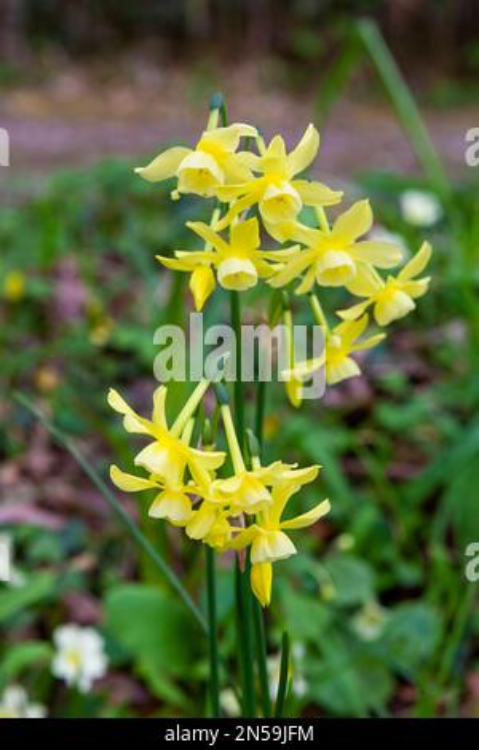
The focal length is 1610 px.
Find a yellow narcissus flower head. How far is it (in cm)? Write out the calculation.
Location: (225, 259)
Opposite edges: (160, 262), (294, 248)
Size in pixels = sqrt((294 - 160)^2 + (262 - 248)^2) = 135 px
True size: about 5.7 cm
Distance from the camera = focal length * true size / size in pixels = 1610 * 5.7 / 135 = 68.0 cm
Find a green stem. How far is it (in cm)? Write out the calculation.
Location: (243, 576)
Opposite edges: (237, 292), (246, 714)
Size in pixels = sqrt((246 - 237)^2 + (714 - 292)^2) = 422 px
True size: about 19.1 cm
Distance from the camera = focal length * true size / size in pixels = 1610 * 19.1 / 422 = 72.9 cm
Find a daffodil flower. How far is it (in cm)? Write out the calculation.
Location: (275, 530)
Opposite edges: (253, 589), (308, 466)
Size in pixels = sqrt((308 - 253)^2 + (589 - 466)^2) = 135 px
True size: about 5.6 cm
Distance from the camera = focal length * true size / size in pixels = 1610 * 5.6 / 135 = 66.8 cm
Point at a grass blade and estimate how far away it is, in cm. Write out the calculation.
Location: (117, 508)
Opposite edges: (18, 393), (206, 629)
Size in pixels = sqrt((206 - 18)^2 + (629 - 393)^2) = 302 px
True size: about 14.6 cm
Distance from the camera = focal length * true size / size in pixels = 1610 * 14.6 / 302 = 77.8 cm
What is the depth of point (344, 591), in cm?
105.7
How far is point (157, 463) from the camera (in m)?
0.66
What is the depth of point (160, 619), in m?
1.01
